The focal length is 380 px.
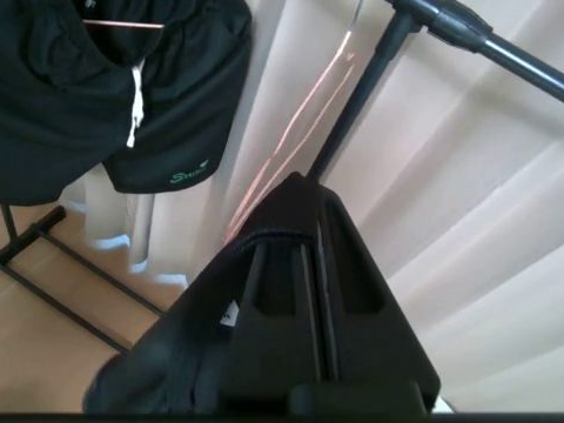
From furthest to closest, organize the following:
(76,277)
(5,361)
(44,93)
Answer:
(76,277), (5,361), (44,93)

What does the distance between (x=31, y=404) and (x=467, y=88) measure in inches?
50.97

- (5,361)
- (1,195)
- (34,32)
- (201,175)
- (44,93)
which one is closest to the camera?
(34,32)

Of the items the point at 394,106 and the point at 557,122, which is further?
the point at 394,106

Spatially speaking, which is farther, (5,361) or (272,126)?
(5,361)

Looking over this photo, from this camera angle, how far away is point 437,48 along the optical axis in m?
0.54

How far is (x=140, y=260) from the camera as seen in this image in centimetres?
133.9

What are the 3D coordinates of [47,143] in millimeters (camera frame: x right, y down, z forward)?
(-381, -110, 615)

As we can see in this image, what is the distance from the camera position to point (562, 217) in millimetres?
603

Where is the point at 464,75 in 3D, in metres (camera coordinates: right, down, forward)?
(0.272, -0.202, 0.571)

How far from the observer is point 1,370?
1068mm

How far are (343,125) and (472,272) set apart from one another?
0.48 meters

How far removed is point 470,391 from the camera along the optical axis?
1.01 metres

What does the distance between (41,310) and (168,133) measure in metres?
0.88

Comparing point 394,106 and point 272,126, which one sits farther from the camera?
point 272,126

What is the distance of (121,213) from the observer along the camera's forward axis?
129.1 centimetres

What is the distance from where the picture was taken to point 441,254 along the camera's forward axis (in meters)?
0.76

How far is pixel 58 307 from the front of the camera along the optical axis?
1.22 metres

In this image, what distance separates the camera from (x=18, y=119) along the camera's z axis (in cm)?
56.3

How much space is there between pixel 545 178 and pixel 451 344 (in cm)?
50.7

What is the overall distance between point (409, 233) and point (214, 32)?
0.51 meters

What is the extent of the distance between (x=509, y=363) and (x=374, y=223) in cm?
44.7

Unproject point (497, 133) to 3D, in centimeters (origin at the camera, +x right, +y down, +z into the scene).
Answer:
(32.5, -11.8, 57.9)
